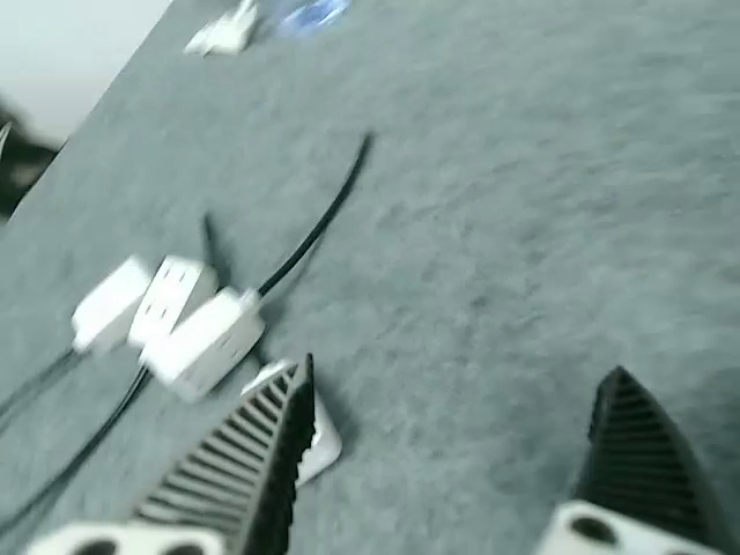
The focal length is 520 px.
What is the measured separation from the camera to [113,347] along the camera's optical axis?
284 millimetres

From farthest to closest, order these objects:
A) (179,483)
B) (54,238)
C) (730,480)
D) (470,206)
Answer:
(54,238) > (470,206) > (730,480) > (179,483)

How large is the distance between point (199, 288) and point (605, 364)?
0.18 metres

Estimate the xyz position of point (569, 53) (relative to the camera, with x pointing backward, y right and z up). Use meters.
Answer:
(-0.265, 0.106, 0.112)

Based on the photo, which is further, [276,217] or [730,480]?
[276,217]

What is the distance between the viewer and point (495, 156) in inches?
9.68

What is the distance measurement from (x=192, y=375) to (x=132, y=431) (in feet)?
0.16

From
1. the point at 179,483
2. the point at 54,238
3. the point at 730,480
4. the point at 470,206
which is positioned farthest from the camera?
the point at 54,238

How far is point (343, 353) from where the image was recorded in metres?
0.23

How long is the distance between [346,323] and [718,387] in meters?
0.14

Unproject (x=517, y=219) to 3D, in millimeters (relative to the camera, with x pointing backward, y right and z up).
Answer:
(-226, 68, 24)

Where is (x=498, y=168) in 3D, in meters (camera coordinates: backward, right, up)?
(-0.242, 0.065, 0.050)

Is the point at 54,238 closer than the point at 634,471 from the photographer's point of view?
No

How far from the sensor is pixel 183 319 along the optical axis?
25.1 centimetres

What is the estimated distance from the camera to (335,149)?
0.989 ft

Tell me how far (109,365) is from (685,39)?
33.1cm

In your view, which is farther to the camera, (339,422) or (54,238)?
(54,238)

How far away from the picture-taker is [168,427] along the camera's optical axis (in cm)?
24.6

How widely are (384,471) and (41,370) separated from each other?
21.8 cm

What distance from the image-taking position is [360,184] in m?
0.28

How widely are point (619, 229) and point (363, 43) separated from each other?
208mm

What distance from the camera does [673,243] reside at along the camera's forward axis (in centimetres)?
20.1

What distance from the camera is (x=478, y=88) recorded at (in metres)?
0.27
